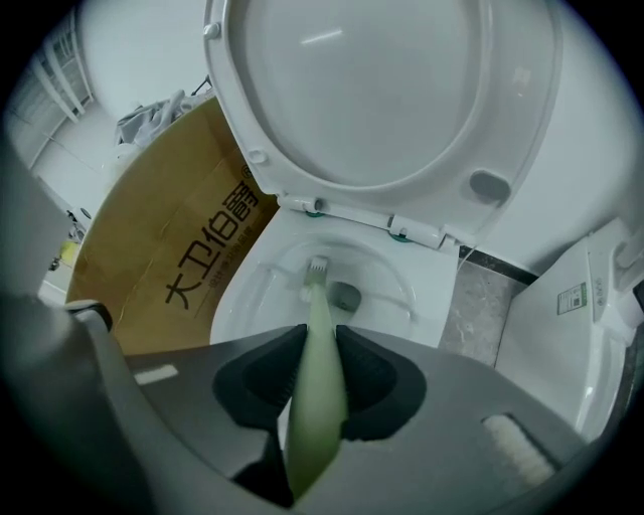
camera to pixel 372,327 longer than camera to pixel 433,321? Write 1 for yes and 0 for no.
1
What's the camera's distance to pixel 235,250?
37.1cm
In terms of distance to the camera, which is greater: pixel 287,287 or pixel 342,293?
pixel 342,293
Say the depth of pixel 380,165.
15.2cm
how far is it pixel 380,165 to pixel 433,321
20.7cm
